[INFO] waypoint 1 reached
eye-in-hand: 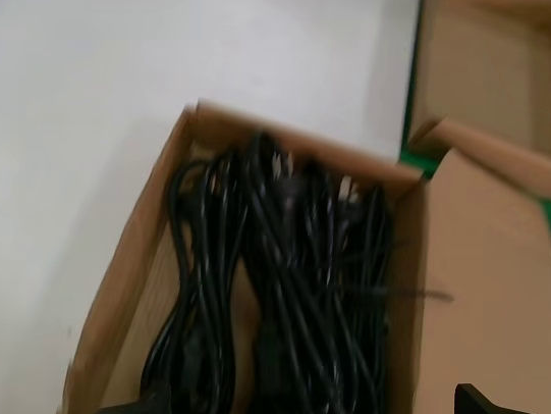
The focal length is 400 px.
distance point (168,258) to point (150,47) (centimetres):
19.7
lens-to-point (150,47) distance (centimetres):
36.5
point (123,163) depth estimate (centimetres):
32.0
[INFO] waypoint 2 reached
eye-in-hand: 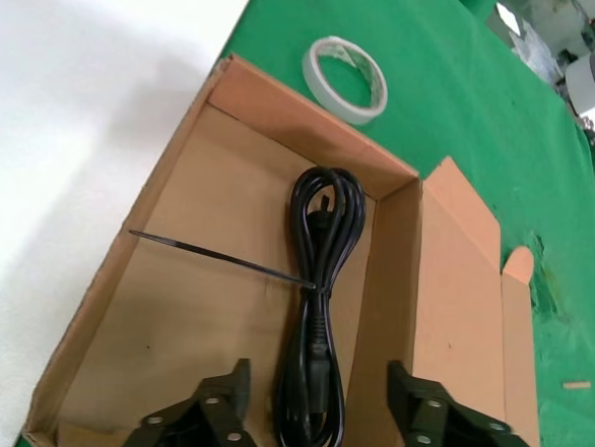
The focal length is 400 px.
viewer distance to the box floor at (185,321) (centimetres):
23.9
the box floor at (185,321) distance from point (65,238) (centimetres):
8.1
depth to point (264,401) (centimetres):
24.8
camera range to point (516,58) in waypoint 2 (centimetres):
65.7
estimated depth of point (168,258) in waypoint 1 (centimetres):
29.6
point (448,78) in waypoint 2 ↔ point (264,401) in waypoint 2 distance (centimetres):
45.5
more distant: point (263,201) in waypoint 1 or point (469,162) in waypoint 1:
point (469,162) in waypoint 1
